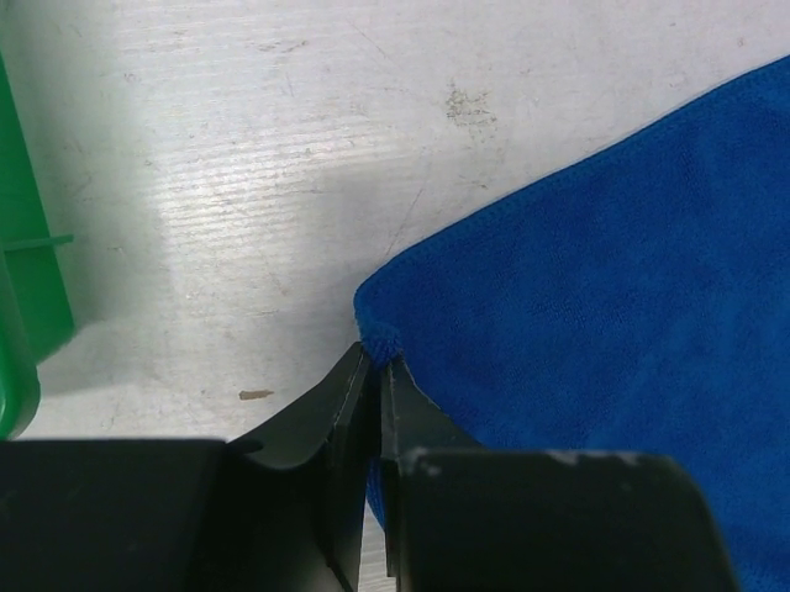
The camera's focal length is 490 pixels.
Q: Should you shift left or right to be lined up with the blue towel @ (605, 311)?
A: right
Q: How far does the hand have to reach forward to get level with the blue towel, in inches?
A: 1.5in
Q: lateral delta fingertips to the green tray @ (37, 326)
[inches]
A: left: 4.0in
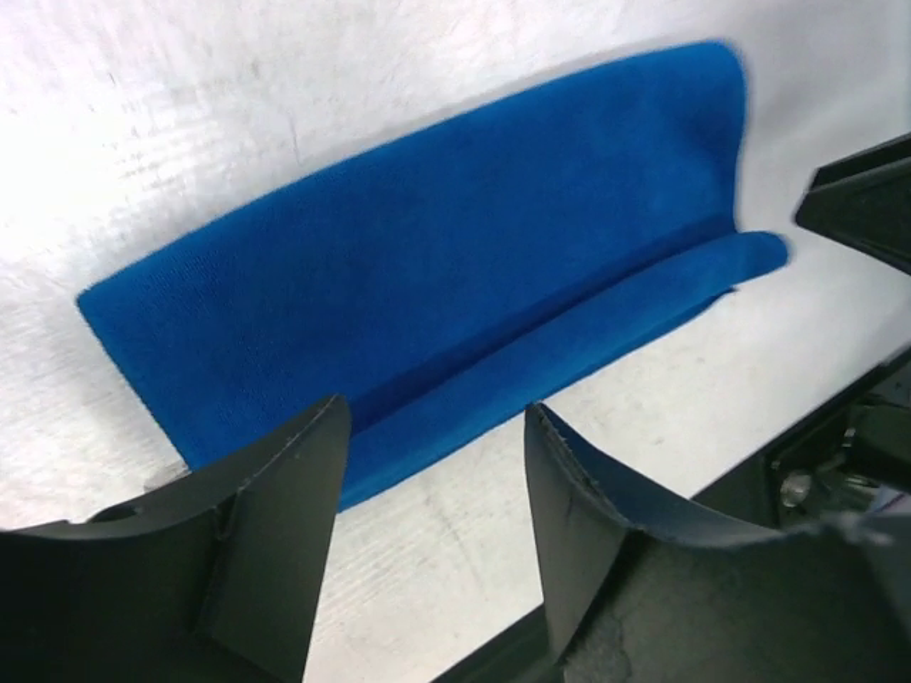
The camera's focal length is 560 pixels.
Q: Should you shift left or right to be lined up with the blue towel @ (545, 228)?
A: right
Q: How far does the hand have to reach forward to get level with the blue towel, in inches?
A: 5.1in
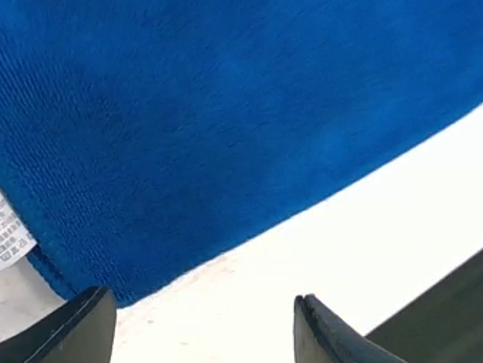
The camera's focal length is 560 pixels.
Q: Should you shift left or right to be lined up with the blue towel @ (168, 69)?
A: left
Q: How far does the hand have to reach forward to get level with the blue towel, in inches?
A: 2.3in
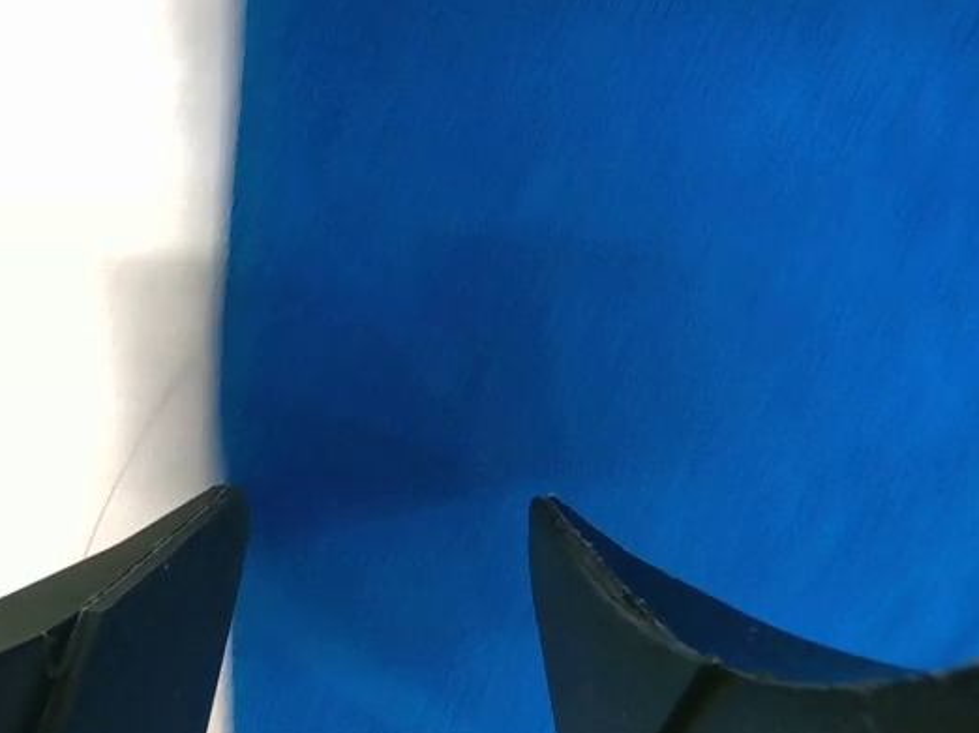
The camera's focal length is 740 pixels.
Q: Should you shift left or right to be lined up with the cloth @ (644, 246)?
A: right
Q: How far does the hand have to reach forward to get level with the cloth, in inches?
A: 1.7in
